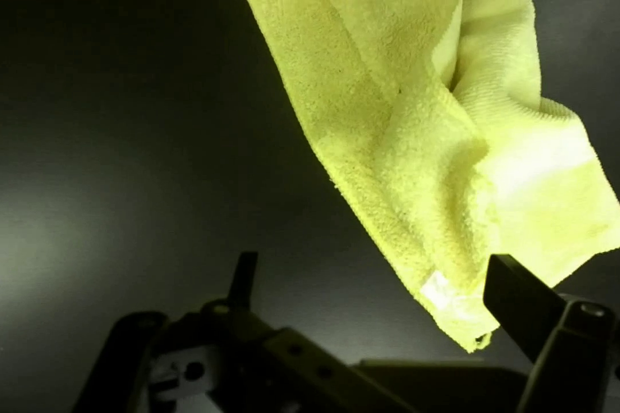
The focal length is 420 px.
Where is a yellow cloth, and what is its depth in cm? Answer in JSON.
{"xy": [457, 158], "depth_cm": 20.9}
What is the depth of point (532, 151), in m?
0.23
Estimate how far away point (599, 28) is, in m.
0.25
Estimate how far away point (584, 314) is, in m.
0.11
